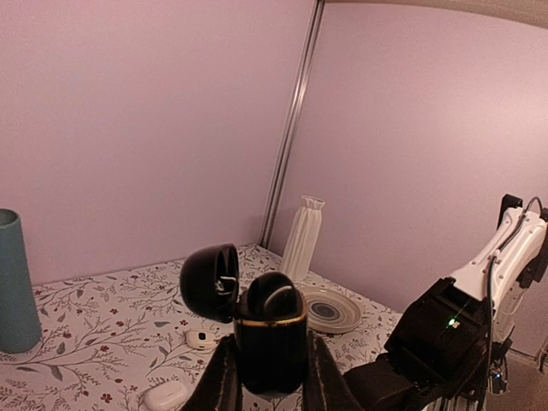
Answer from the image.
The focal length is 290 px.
In terms of distance from the camera, does the surface at (169,29) exceed the surface at (336,23)?
[a] Yes
[b] No
b
depth from camera for the surface at (316,104)
[a] 4756 mm
[b] 1618 mm
[c] 2774 mm
[d] 944 mm
d
depth check: the surface at (135,140) beyond the surface at (311,138)?
[a] No
[b] Yes
a
